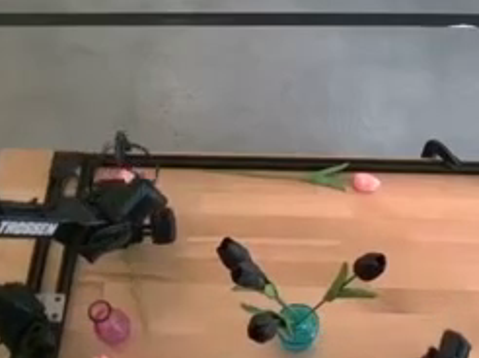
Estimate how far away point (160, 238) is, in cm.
106.3
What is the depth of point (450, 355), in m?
0.69
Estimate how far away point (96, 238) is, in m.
0.89
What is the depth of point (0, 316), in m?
0.89
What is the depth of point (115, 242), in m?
0.95
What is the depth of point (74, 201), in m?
0.89
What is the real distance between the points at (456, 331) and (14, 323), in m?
0.63
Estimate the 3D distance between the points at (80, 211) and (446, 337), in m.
0.53
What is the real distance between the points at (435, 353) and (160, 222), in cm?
55.3
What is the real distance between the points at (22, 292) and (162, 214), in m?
0.26
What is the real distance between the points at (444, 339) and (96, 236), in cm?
50.6
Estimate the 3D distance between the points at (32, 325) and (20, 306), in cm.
4.1
